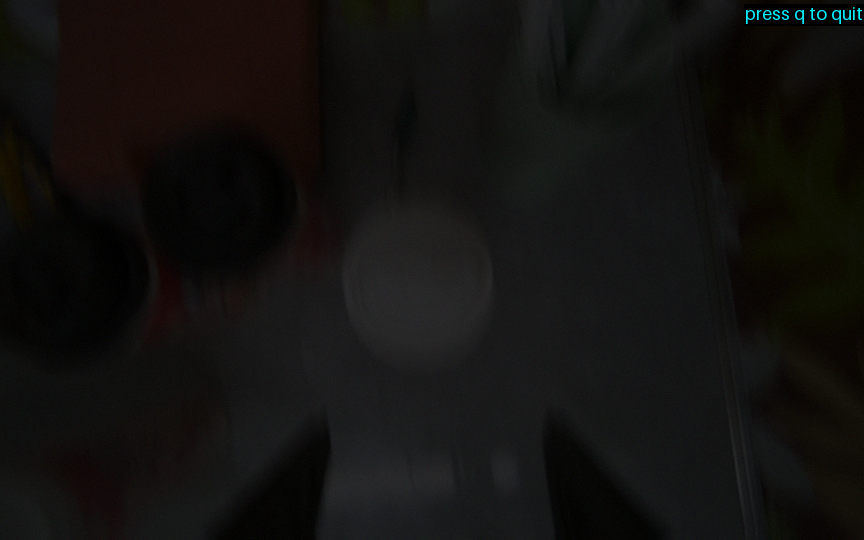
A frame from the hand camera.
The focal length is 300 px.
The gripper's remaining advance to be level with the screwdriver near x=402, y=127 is 30.7 centimetres.
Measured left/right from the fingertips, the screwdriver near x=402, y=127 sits 3.5 centimetres to the left.
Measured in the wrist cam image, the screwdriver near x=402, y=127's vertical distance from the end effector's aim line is 6.9 centimetres up.
